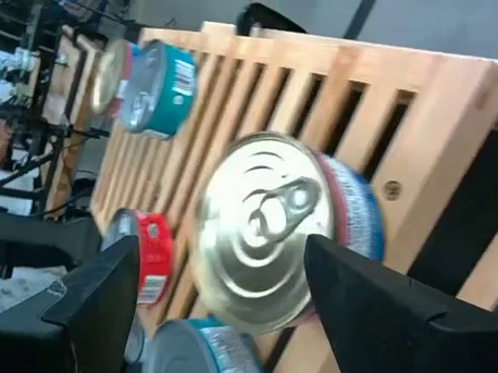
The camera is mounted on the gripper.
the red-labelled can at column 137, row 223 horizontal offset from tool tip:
left: 5.9 cm
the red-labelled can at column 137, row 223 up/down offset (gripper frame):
down: 6.5 cm
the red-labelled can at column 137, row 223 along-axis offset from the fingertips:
15.9 cm
